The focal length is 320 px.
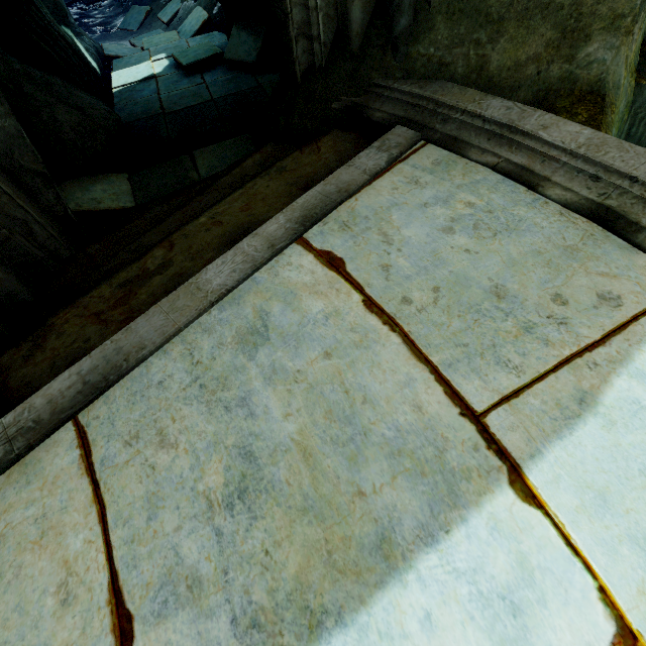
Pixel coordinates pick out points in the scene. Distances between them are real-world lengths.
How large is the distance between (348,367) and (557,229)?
4.55 feet

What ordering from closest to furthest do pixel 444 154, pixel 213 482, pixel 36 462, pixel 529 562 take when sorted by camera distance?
pixel 529 562 → pixel 213 482 → pixel 36 462 → pixel 444 154

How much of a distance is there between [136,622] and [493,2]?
367cm

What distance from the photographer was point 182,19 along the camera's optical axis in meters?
7.57

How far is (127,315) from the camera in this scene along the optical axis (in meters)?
1.91

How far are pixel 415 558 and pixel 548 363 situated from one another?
94cm

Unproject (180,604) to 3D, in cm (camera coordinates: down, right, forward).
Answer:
(94, -48, 108)

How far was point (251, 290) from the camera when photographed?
1.77 metres

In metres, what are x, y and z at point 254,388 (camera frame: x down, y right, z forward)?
(0.29, -0.31, 1.46)

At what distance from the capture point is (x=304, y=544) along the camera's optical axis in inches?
44.3

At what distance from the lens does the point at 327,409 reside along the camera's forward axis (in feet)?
4.50

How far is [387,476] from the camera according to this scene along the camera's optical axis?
3.97ft

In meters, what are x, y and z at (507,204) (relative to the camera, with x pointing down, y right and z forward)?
(-0.70, 1.08, 1.89)

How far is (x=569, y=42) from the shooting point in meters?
2.11

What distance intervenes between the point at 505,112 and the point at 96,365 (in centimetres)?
280

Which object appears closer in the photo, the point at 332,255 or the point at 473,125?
the point at 332,255

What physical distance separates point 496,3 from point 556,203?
1435 mm

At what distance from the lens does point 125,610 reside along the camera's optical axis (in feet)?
3.56

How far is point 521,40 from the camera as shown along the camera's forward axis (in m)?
2.16

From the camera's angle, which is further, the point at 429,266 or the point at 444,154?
the point at 444,154

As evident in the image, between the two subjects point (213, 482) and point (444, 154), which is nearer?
point (213, 482)

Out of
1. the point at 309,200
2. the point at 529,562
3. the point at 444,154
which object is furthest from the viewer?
the point at 444,154

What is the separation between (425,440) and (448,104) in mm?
2239
